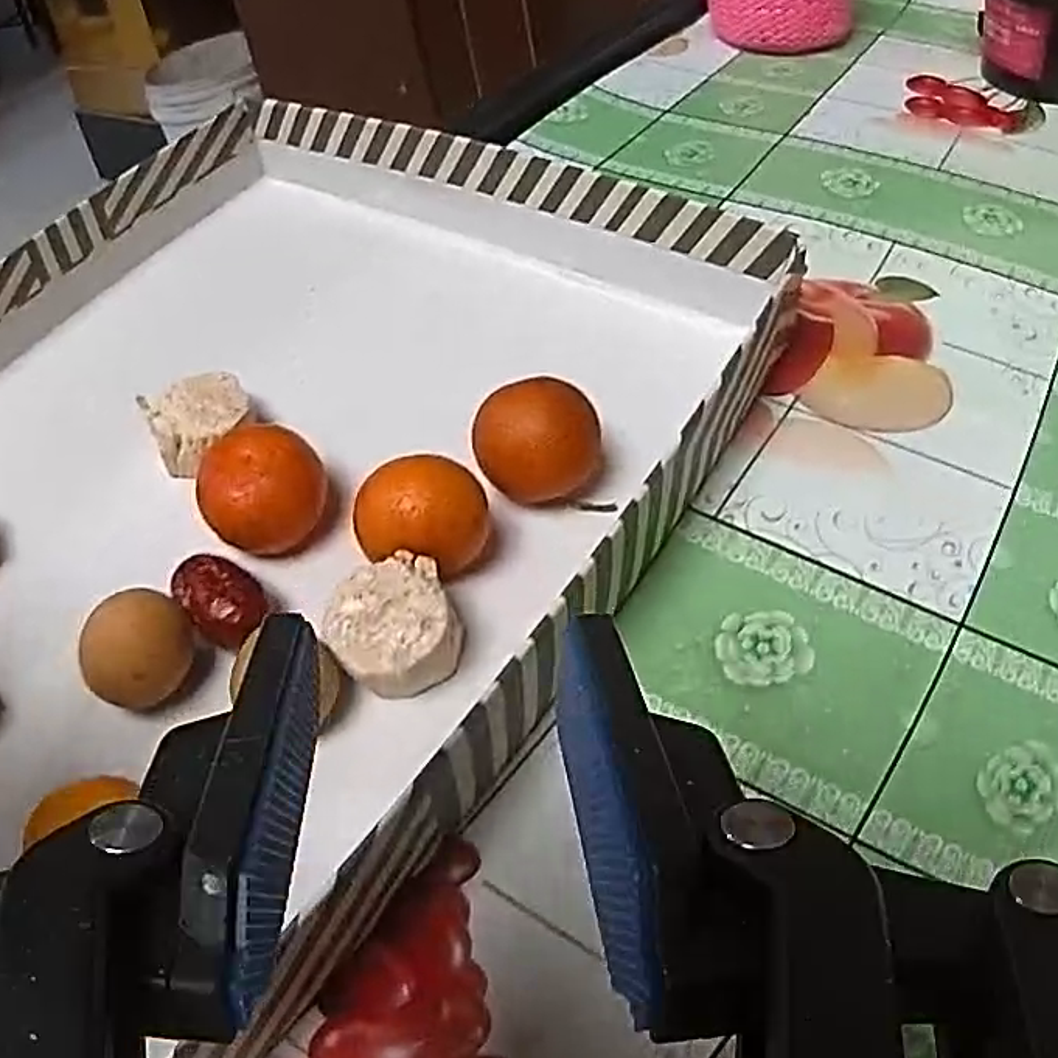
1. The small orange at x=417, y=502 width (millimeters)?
31 mm
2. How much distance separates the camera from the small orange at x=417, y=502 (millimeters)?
211 mm
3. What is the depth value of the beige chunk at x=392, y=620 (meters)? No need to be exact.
0.20 m
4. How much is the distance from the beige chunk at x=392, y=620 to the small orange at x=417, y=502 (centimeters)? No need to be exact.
3 cm
